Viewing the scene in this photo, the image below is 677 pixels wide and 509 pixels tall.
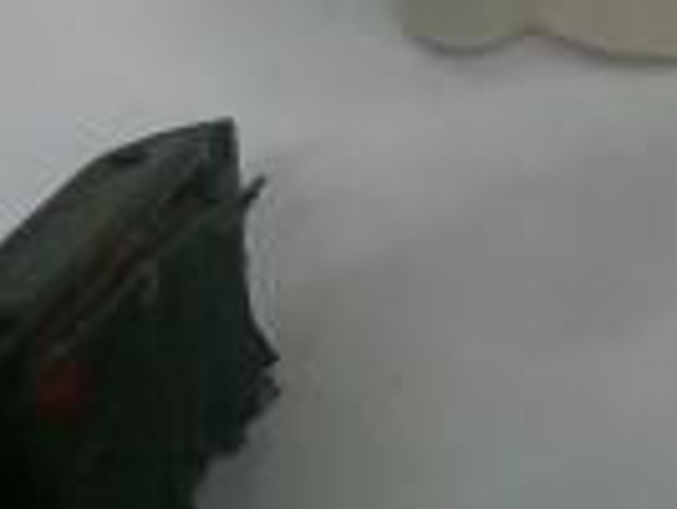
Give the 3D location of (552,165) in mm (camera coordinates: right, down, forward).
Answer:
(23, -10, 118)

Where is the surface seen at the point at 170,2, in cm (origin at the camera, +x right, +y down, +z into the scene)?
(-1.9, -3.0, 13.5)

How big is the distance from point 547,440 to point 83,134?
6.2 cm

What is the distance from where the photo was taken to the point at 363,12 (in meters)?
0.130

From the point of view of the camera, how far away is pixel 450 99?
123 mm

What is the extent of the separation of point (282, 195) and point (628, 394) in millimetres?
42

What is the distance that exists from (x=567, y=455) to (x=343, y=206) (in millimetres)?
35

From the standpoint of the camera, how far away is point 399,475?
4.23 inches

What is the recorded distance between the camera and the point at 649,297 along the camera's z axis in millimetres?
110

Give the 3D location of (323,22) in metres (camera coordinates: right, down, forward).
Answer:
(-0.001, -0.027, 0.130)

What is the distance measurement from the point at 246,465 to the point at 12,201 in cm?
4.1

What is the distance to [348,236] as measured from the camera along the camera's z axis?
118 mm

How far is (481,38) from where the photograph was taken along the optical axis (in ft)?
0.394

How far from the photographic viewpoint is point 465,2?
0.114 meters

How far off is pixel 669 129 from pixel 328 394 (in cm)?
4.6

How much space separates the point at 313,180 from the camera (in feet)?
0.400

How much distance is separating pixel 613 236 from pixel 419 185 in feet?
0.071

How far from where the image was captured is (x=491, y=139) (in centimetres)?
12.0
